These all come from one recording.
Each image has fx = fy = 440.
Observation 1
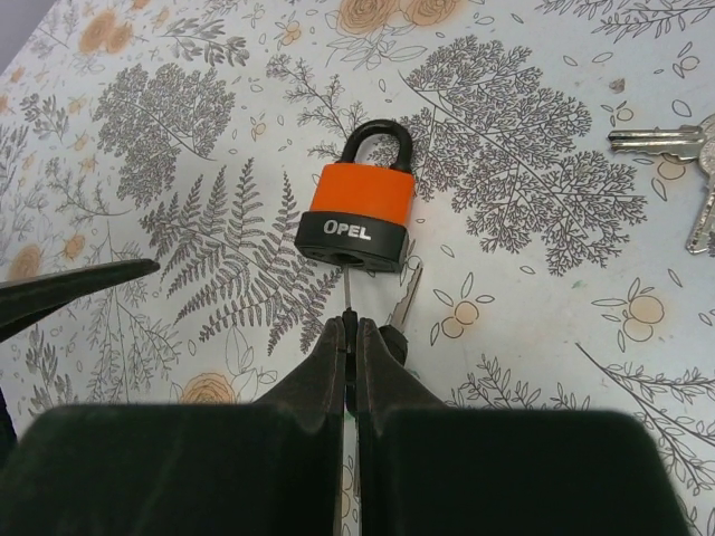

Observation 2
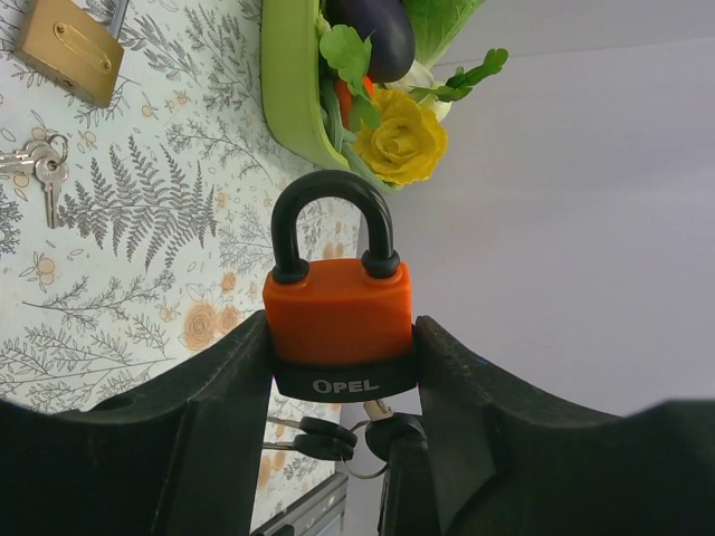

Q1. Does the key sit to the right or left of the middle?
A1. Left.

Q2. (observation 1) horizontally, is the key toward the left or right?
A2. Right.

